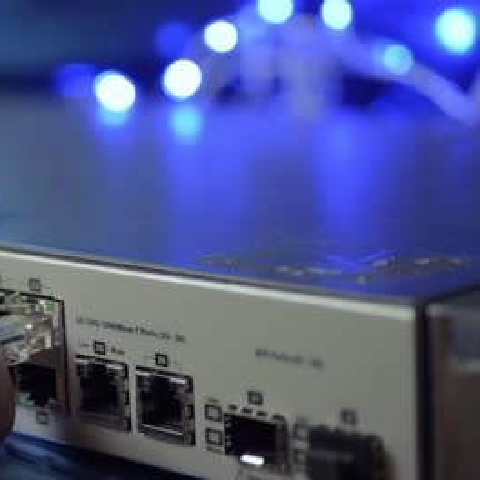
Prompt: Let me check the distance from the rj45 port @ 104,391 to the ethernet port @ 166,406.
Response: It's about 0.018 metres.

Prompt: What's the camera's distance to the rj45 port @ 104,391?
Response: Its depth is about 0.419 metres.

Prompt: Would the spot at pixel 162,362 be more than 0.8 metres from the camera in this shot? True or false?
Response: False

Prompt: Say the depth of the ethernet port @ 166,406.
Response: About 0.406 metres.

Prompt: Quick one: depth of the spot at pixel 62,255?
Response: Roughly 0.419 metres.

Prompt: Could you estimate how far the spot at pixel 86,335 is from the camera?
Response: Its depth is about 0.415 metres.

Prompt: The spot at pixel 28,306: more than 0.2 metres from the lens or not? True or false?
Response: True

